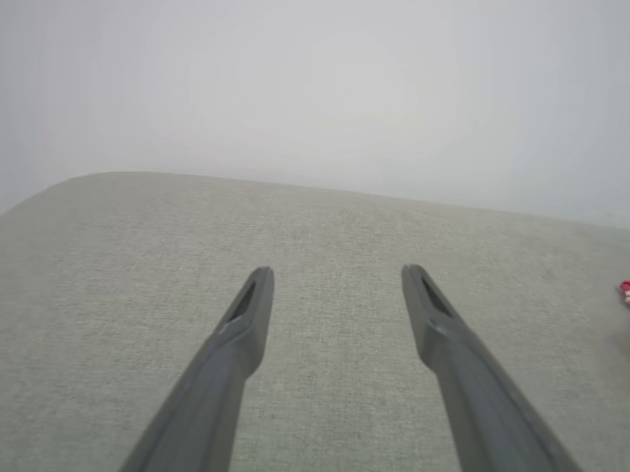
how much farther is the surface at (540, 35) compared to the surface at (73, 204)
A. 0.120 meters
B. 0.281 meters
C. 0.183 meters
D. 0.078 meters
D.
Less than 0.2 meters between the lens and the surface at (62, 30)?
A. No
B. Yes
A.
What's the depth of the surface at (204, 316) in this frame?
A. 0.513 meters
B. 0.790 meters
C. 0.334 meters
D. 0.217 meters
D.
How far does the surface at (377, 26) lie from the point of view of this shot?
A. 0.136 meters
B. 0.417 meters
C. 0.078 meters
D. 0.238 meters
B.
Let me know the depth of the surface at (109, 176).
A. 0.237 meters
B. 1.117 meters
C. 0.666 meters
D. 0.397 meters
D.
